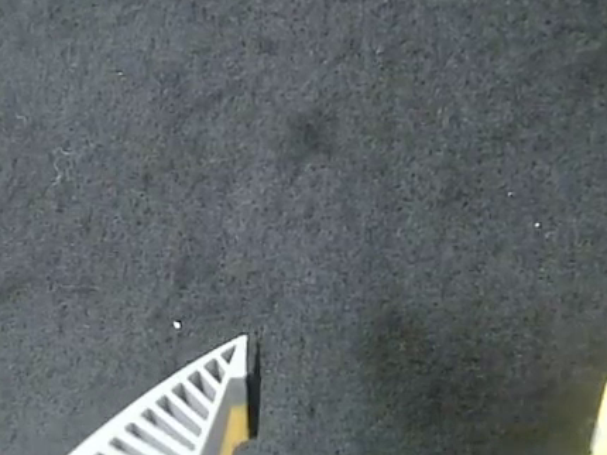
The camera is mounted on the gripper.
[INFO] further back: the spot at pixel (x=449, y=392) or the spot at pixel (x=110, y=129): the spot at pixel (x=110, y=129)
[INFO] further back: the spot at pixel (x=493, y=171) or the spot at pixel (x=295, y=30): the spot at pixel (x=295, y=30)
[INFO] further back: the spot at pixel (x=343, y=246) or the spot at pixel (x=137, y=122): the spot at pixel (x=137, y=122)
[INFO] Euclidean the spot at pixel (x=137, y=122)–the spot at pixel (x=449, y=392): 12 cm
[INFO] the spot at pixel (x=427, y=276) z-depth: 15 cm
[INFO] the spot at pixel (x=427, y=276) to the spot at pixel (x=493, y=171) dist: 3 cm
